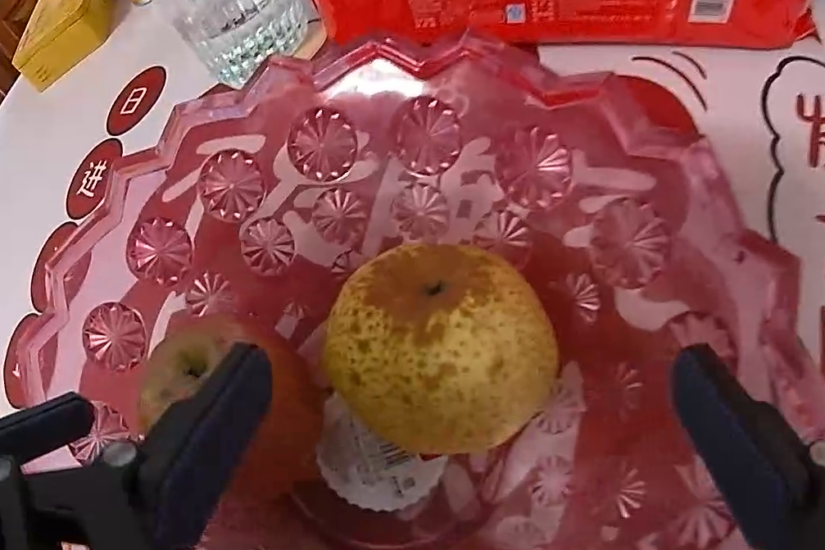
* **camera depth of the yellow fruit at (439, 344):** 12.6 cm
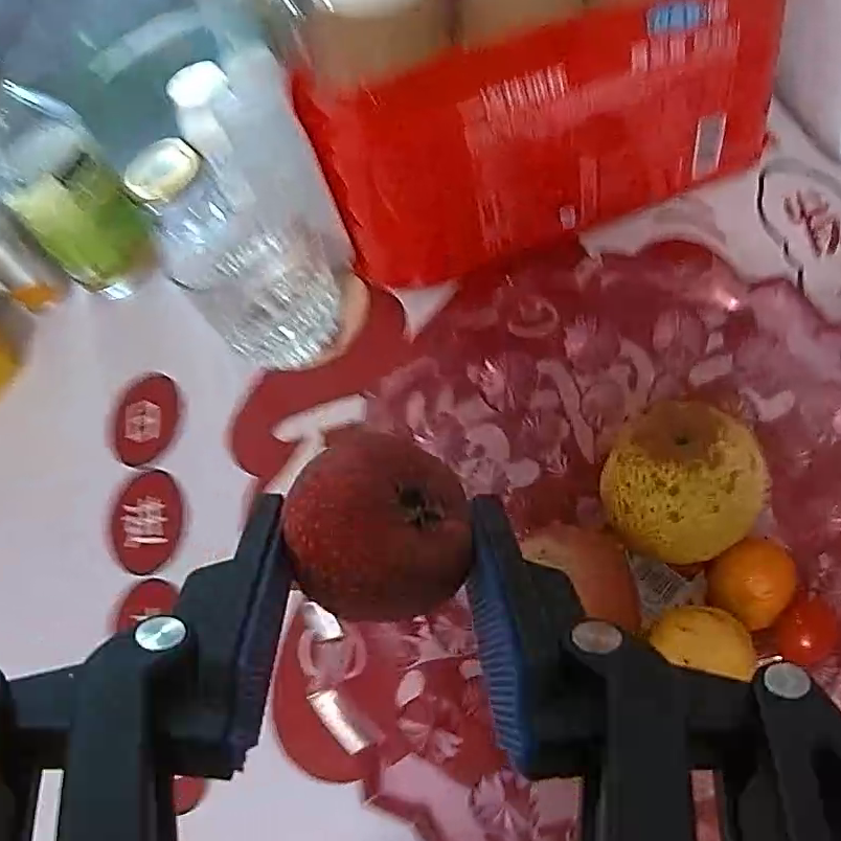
* **camera depth of the small orange at (751, 576):** 21.7 cm
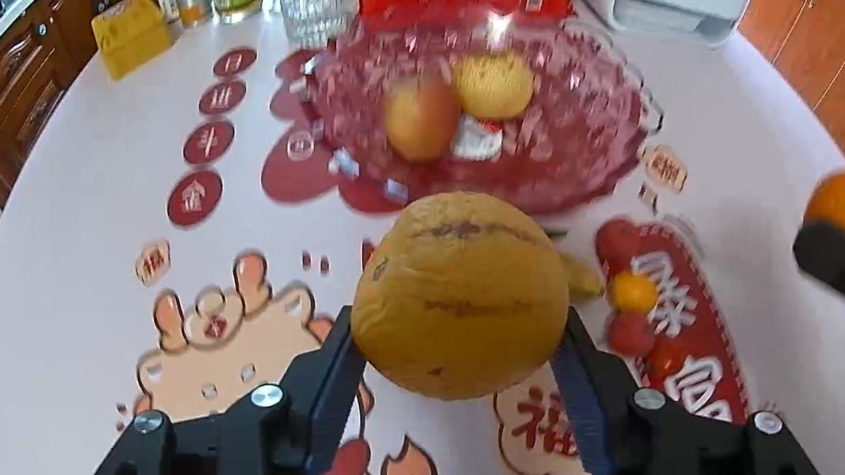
* **camera depth of the apple at (422, 112):** 31.4 cm
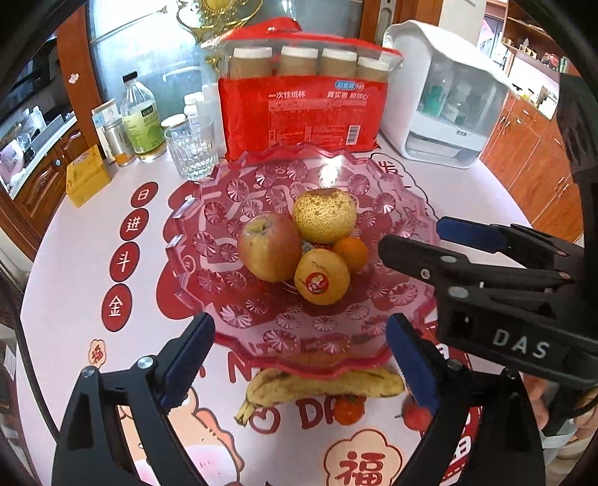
* **camera depth of the yellow melon at (324, 215):** 23.3 cm
